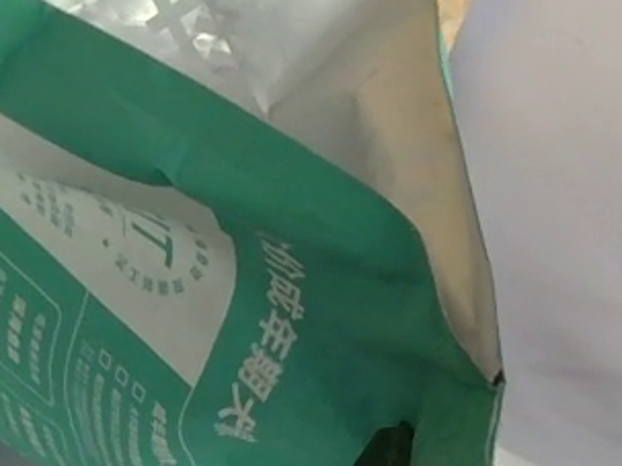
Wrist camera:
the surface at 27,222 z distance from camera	0.188 metres
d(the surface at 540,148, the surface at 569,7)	0.111 metres
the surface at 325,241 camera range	0.144 metres
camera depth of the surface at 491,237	0.741 metres
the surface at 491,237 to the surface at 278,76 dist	0.608 metres
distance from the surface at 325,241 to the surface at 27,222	0.073 metres
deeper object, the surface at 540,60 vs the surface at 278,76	the surface at 540,60
